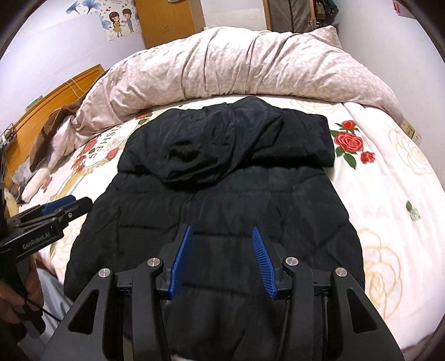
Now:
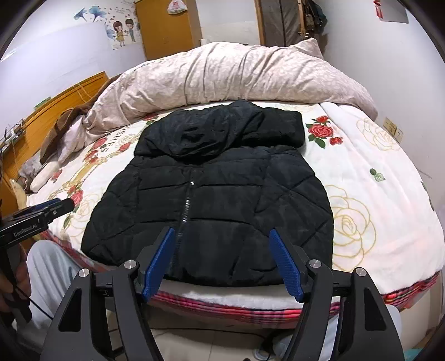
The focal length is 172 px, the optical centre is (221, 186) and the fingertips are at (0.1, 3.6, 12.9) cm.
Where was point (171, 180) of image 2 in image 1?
[156, 218]
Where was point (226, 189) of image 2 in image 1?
[229, 243]
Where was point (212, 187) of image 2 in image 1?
[210, 238]
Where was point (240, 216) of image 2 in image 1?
[246, 290]
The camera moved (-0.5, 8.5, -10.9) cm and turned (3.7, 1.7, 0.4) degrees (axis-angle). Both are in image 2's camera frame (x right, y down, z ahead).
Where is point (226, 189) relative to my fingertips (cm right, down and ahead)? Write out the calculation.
In image 1: (229, 243)
Lens distortion: small
Corrected for the turn = (229, 243) rotated by (-3.7, -1.7, -0.4) degrees = (224, 256)
Parallax in y = 256 - 189 = 67 px
Pixels from centre = 256 - 186 = 70 px
Depth = (focal length * move down - pixels from centre * move ahead) / parallax = (172 * 8.5 - 70 * (-10.9)) / 67 = (1462 - (-763)) / 67 = 2225 / 67 = 33.2 cm
Right of the camera = (x - centre x) * depth / focal length = (226 - 221) * 33.2 / 172 = 1.0 cm
Down from the camera = (y - centre y) * depth / focal length = (189 - 186) * 33.2 / 172 = 0.6 cm
From the fingertips = (right, down, depth) - fingertips = (1.0, 0.6, 33.2) - (0.1, 3.6, 12.9) = (0.9, -3.0, 20.3) cm
Would closing now pinch that exact spot? no
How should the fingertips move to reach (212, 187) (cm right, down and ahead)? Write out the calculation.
In image 1: (210, 238)
Lens distortion: small
Corrected for the turn = (210, 238) rotated by (-3.7, -1.7, -0.4) degrees = (205, 251)
Parallax in y = 251 - 187 = 64 px
Pixels from centre = 251 - 186 = 65 px
Depth = (focal length * move down - pixels from centre * move ahead) / parallax = (172 * 8.5 - 65 * (-10.9)) / 64 = (1462 - (-708.5)) / 64 = 2170.5 / 64 = 33.9 cm
Right of the camera = (x - centre x) * depth / focal length = (212 - 221) * 33.9 / 172 = -1.8 cm
Down from the camera = (y - centre y) * depth / focal length = (187 - 186) * 33.9 / 172 = 0.2 cm
From the fingertips = (right, down, depth) - fingertips = (-1.8, 0.2, 33.9) - (0.1, 3.6, 12.9) = (-1.9, -3.4, 21.0) cm
Would closing now pinch that exact spot? no
